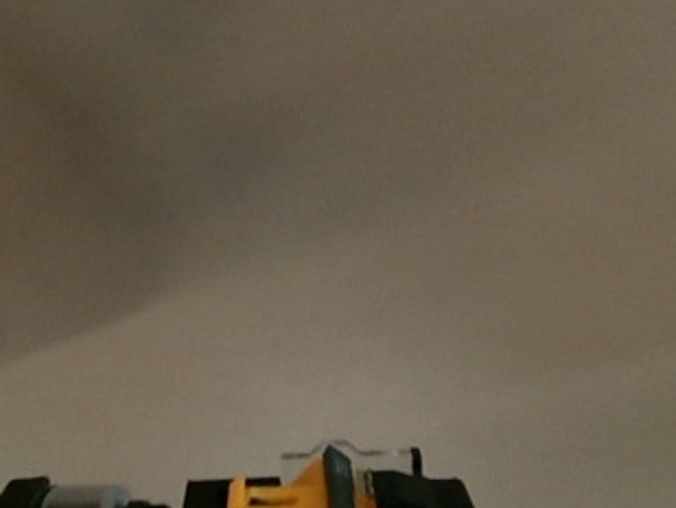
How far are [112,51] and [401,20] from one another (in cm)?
11.3

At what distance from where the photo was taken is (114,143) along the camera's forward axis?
0.356 metres

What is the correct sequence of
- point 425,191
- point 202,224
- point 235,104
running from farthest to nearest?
point 202,224 > point 425,191 > point 235,104

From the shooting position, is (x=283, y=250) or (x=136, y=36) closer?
(x=136, y=36)

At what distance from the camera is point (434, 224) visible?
1.227 ft

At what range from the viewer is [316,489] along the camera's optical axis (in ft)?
0.477

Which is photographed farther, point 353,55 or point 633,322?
point 633,322

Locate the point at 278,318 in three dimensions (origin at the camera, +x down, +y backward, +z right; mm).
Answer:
(32, -425, -30)

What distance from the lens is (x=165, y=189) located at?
0.372 meters

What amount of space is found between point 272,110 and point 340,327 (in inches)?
5.13

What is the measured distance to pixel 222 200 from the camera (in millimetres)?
374

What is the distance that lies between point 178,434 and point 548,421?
210 millimetres

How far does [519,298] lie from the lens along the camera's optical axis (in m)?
0.401

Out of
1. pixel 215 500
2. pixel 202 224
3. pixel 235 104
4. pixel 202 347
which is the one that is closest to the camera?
pixel 215 500

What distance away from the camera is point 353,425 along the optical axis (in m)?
0.479

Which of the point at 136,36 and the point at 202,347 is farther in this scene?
the point at 202,347

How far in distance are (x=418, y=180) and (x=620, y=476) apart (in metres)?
0.241

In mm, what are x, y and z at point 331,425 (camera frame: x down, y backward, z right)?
(96, -482, -4)

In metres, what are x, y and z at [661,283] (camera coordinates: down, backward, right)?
(0.013, -0.388, 0.144)

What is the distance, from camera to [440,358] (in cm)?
43.5

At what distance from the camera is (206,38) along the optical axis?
1.043ft

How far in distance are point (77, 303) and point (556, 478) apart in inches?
11.25

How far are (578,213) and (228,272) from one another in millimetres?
162
